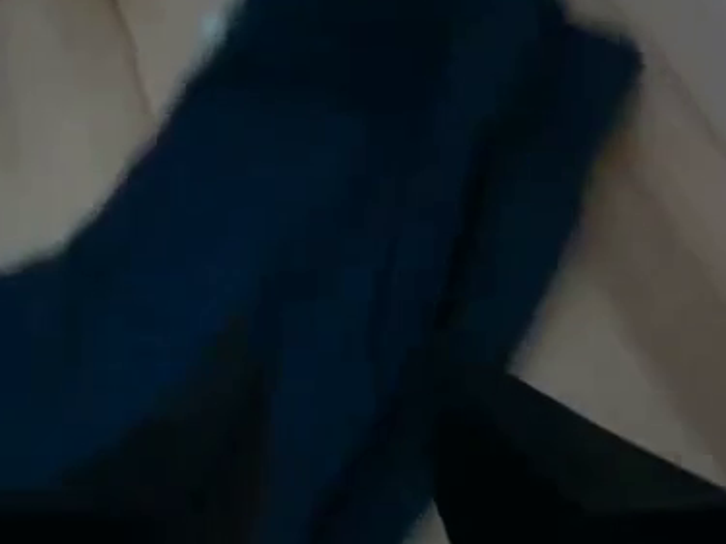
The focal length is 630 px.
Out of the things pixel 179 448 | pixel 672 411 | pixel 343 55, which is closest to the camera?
pixel 179 448

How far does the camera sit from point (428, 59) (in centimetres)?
22.0

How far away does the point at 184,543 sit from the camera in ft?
0.17

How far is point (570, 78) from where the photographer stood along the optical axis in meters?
0.20

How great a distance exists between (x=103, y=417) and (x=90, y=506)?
0.650ft

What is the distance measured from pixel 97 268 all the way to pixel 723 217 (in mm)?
206

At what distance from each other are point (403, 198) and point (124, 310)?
0.11 metres

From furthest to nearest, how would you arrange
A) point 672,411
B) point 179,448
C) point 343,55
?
point 343,55 → point 672,411 → point 179,448

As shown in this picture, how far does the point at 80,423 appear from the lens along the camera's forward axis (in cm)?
21.3

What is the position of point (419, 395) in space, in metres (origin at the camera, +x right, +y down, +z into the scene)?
(0.015, 0.036, 0.187)

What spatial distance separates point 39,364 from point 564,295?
186mm

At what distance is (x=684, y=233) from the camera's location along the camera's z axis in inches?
7.31

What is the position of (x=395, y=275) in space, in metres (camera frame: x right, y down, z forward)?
(0.009, 0.001, 0.197)

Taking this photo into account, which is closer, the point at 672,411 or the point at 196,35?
the point at 672,411

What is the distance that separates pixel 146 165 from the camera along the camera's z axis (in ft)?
0.78

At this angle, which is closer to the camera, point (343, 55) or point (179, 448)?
point (179, 448)

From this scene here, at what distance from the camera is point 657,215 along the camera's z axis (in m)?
0.19

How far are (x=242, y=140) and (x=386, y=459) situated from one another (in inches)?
4.89

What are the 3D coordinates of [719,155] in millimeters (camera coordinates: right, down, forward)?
(99, -33, 190)

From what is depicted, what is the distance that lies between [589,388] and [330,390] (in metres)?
0.07

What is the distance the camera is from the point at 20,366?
0.743 ft

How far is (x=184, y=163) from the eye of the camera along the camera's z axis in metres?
0.23

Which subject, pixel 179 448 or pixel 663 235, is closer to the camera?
pixel 179 448
